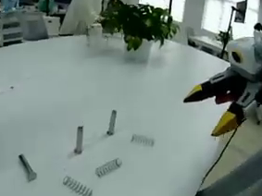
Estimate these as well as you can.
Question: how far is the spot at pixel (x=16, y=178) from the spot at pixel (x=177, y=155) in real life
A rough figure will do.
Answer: roughly 33 centimetres

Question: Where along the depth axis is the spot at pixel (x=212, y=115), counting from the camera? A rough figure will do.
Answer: I'd say 63 centimetres.

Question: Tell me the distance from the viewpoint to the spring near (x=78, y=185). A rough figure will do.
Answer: Looks like 29 centimetres.

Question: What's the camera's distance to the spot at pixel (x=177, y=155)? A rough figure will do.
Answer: The camera is 42 centimetres from the spot at pixel (x=177, y=155).

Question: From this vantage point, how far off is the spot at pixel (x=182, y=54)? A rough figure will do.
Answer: About 151 centimetres from the camera.

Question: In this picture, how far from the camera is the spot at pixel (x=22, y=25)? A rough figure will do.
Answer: It's 233 centimetres away.

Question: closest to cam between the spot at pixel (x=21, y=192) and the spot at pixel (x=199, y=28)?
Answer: The spot at pixel (x=21, y=192) is nearer.

